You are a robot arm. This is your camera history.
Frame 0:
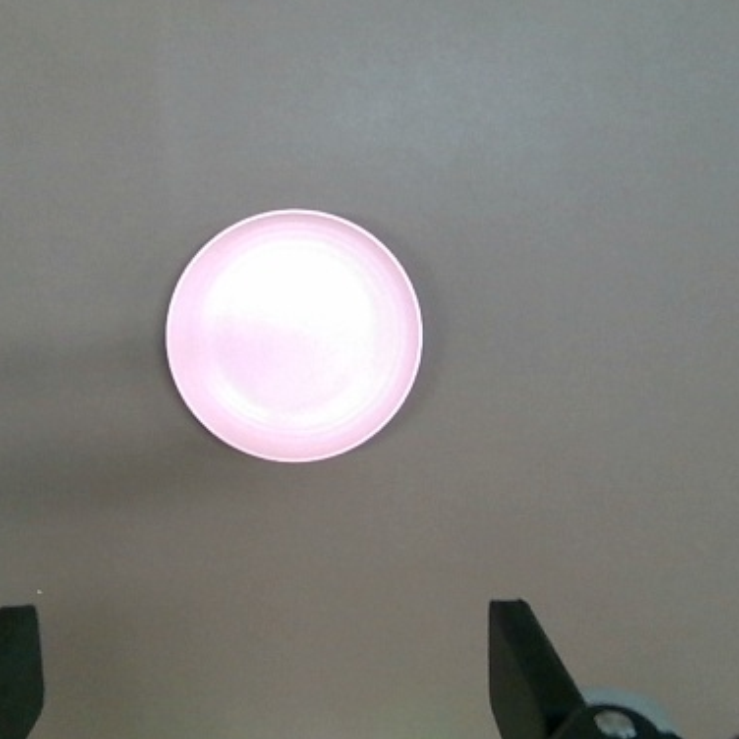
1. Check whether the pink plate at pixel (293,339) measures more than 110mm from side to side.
Yes.
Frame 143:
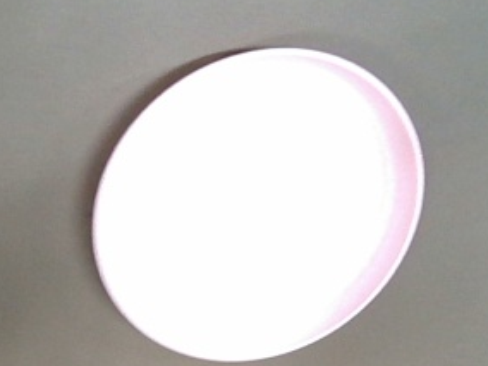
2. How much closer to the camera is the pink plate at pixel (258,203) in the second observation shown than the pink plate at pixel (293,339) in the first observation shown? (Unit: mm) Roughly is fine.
202mm.
